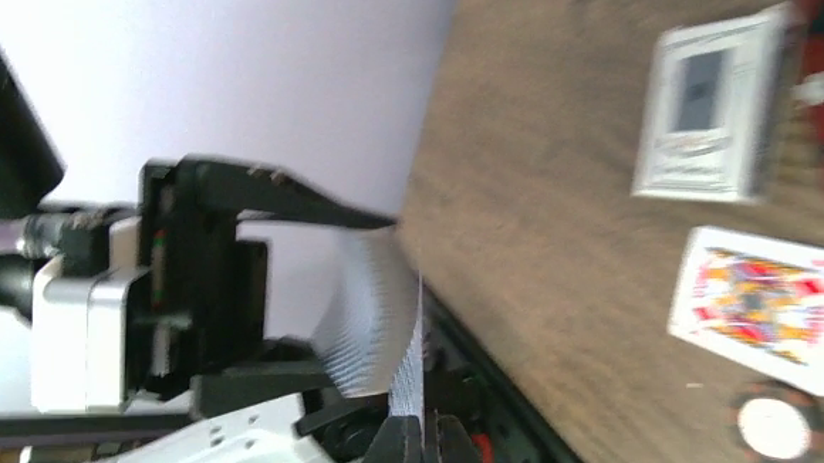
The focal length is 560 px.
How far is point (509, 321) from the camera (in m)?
0.45
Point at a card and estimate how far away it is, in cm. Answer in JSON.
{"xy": [773, 304], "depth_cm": 25.8}
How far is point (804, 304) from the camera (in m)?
0.25
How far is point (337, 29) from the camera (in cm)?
60.8
